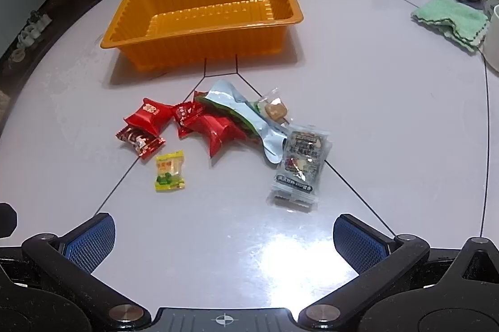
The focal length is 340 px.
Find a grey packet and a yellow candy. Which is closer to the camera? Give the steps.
Grey packet: at (299, 167), depth ≈ 31.7 cm
Yellow candy: at (170, 170), depth ≈ 35.1 cm
Depths: 31.7 < 35.1
Answer: grey packet
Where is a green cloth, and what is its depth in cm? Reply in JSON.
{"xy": [449, 21], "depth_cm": 42.3}
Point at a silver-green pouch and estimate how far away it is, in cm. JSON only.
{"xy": [243, 113], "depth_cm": 35.4}
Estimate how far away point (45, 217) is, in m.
0.352
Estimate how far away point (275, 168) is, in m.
0.350
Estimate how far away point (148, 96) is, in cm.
45.2
